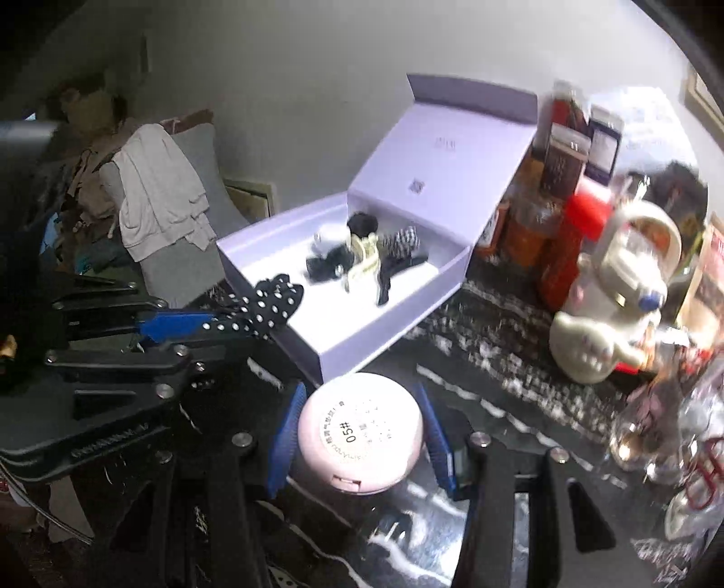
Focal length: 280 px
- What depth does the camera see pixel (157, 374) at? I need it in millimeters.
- 87 mm
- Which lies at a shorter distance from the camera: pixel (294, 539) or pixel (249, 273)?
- pixel (294, 539)
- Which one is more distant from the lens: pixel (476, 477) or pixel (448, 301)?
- pixel (448, 301)
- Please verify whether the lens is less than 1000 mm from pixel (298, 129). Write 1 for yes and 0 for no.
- 1
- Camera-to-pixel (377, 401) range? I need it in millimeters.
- 102 mm
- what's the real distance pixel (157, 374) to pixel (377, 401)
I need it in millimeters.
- 89 mm
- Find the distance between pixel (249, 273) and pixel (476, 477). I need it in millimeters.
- 358 mm
